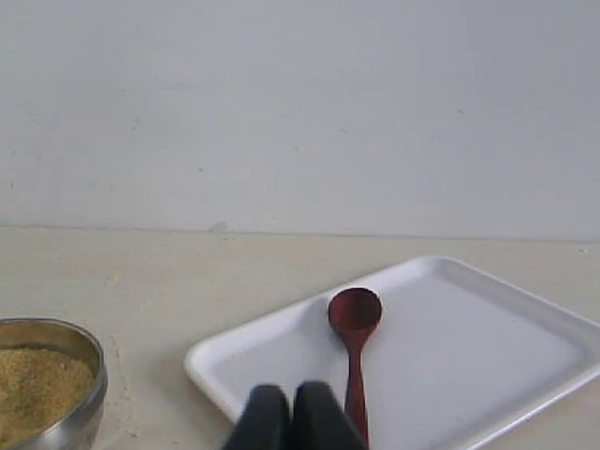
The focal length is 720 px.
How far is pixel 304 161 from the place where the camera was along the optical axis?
26.78 inches

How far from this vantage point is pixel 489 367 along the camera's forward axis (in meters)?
0.492

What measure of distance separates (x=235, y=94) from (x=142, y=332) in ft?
0.780

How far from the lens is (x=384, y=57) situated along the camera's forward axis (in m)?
0.623

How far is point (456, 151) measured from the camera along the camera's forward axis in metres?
0.647

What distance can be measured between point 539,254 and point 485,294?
9.5 cm

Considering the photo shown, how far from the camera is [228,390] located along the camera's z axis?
481 mm

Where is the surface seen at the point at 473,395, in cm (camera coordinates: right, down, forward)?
(11.3, 11.0, 46.7)

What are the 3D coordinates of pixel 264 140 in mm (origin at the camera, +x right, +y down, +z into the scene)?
(-33, -79, 679)

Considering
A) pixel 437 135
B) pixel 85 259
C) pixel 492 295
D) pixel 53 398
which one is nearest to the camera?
pixel 53 398

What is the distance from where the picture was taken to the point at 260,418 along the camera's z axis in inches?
3.94

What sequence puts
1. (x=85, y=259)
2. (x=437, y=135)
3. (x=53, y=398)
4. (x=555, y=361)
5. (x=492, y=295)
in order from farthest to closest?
1. (x=85, y=259)
2. (x=437, y=135)
3. (x=492, y=295)
4. (x=555, y=361)
5. (x=53, y=398)

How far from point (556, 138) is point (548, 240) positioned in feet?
0.325

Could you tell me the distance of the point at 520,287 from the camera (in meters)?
0.594

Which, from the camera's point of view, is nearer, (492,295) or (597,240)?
(492,295)

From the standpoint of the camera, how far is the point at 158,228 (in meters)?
0.745

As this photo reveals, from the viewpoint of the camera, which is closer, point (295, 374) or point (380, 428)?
point (380, 428)

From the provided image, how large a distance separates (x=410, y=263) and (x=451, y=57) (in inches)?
6.96

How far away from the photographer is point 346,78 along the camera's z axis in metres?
0.637

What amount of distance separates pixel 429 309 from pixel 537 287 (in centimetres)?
9.8

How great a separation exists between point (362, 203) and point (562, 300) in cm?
20.4

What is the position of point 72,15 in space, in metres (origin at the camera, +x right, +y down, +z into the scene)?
(-0.207, -0.190, 0.662)

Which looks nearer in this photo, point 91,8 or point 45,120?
point 91,8
